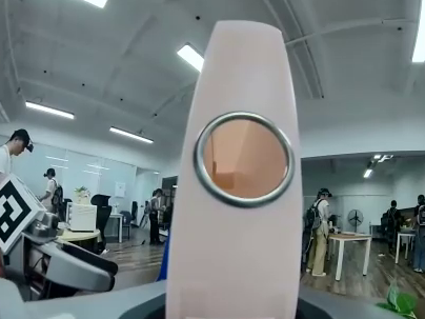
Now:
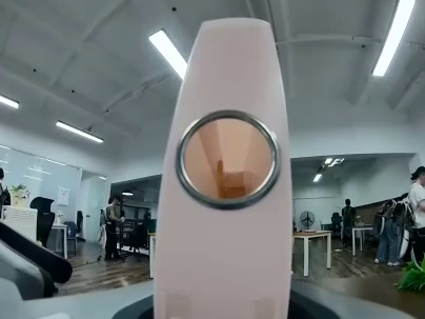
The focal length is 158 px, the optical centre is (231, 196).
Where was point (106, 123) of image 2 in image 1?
[156, 126]
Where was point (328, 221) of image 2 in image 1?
[378, 222]
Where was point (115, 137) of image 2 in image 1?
[164, 137]
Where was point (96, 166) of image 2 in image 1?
[149, 163]
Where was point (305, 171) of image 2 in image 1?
[355, 165]
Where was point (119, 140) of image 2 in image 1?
[168, 140]
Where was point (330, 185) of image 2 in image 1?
[382, 182]
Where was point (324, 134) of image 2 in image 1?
[367, 128]
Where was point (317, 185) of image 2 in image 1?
[367, 181]
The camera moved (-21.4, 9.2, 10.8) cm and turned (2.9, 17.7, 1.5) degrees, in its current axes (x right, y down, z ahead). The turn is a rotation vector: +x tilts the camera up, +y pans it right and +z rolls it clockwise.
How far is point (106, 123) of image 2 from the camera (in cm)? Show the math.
In image 1: (156, 126)
Lens distortion: too large to triangulate
Depth ≈ 352.3 cm
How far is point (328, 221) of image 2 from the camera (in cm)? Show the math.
In image 1: (378, 222)
Lens distortion: too large to triangulate
Depth ≈ 491.5 cm
